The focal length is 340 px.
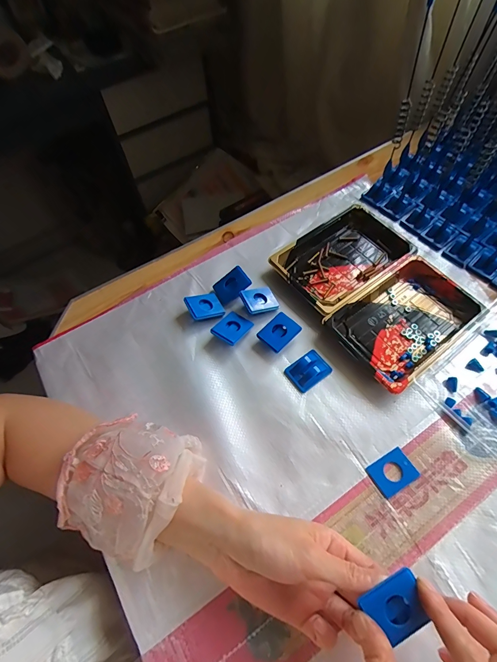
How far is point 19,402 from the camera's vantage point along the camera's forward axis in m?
0.332

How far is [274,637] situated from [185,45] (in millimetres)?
1195

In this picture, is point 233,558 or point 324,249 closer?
point 233,558

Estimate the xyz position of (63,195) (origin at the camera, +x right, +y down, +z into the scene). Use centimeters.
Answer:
(-65.4, -47.6, 120.7)

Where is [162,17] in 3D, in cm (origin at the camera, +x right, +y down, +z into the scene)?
(-20.3, -74.6, 81.4)

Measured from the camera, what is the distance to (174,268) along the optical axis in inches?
18.37

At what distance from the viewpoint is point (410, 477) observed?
329 mm

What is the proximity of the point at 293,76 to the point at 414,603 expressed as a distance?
1034 mm

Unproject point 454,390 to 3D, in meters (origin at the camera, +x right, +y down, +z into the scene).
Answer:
(0.221, 0.064, 0.369)

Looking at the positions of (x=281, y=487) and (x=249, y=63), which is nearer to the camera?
(x=281, y=487)

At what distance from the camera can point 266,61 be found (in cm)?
103.7

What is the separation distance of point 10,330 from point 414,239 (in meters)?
1.343

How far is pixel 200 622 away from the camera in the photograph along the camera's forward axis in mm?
284

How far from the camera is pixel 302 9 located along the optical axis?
0.753 m

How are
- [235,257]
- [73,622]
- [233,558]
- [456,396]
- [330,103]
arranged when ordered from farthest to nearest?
[330,103]
[235,257]
[456,396]
[73,622]
[233,558]

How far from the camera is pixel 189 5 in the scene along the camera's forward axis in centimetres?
84.2

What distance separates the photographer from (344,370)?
1.287 ft

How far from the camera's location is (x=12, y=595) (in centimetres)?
26.9

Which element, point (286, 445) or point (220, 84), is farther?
point (220, 84)

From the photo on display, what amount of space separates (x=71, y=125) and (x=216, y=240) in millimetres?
746

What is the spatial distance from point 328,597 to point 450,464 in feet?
0.548

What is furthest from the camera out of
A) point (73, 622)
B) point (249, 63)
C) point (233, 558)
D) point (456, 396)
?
point (249, 63)

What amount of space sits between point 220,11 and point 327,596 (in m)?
1.233
